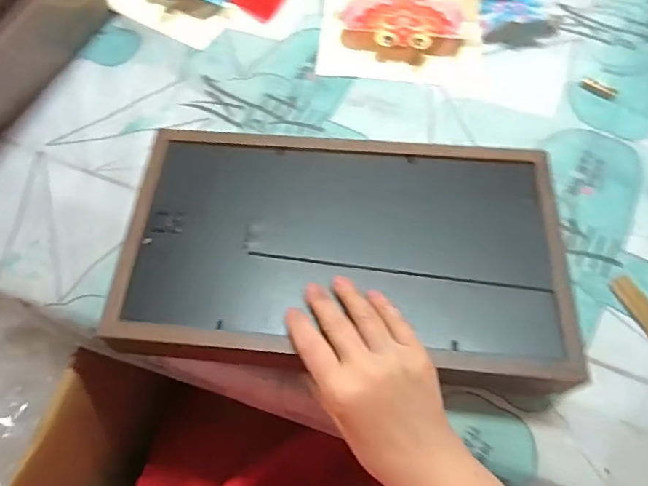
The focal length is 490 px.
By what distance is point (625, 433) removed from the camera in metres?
0.393

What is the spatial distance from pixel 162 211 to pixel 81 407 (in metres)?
0.237

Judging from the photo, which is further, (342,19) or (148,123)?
(342,19)

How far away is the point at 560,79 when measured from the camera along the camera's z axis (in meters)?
0.548

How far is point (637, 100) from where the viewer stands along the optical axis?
0.536 meters

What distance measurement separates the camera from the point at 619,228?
470 millimetres

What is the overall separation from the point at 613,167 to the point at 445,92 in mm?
177

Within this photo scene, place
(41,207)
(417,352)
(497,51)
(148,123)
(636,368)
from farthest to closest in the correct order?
(497,51)
(148,123)
(41,207)
(636,368)
(417,352)

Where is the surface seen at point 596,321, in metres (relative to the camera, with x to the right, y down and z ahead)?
(0.224, 0.064, 0.430)

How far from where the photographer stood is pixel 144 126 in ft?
1.675

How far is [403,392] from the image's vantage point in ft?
1.059

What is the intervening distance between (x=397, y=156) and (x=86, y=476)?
1.574 feet

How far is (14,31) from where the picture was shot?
0.449 m

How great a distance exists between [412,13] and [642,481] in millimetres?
482

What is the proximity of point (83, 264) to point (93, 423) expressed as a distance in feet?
0.666

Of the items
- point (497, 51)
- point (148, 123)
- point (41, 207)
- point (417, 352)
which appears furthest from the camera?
point (497, 51)

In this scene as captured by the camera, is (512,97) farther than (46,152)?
Yes

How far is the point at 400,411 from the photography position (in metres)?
0.320

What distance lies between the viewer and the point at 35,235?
0.450 meters

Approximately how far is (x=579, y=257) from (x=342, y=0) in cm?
38.4

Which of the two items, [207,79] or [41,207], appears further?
[207,79]

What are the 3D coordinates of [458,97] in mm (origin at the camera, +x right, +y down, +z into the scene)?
(140, -153, 534)

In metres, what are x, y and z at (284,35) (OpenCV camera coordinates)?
(-0.046, -0.239, 0.568)
